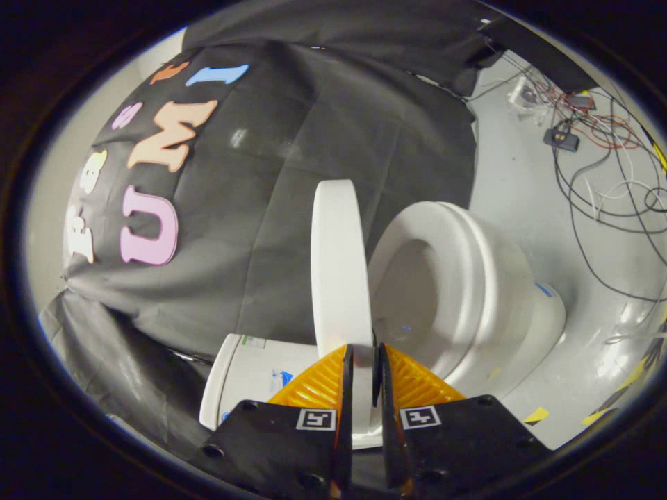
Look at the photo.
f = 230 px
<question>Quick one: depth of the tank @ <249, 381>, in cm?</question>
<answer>Maybe 34.8 centimeters.</answer>
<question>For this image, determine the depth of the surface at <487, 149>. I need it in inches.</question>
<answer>Approximately 22.1 inches.</answer>
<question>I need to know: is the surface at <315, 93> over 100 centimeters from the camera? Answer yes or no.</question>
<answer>no</answer>
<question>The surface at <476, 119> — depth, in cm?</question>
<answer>The camera is 62.2 centimeters from the surface at <476, 119>.</answer>
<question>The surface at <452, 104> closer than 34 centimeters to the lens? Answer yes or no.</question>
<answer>no</answer>
